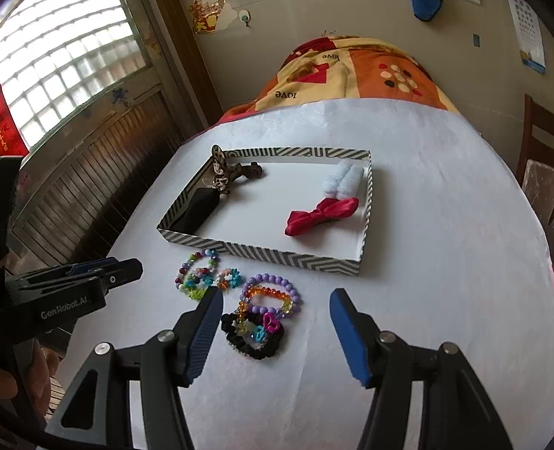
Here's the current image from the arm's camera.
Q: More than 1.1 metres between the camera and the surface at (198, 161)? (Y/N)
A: N
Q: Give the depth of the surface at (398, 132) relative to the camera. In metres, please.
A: ~0.395 metres
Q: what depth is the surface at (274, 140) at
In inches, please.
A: ~18.5 inches
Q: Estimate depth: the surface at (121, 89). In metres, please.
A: ~0.451 metres
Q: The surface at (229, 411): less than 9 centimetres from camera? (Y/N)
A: N
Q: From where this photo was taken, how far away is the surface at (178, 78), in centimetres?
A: ~65.6 centimetres
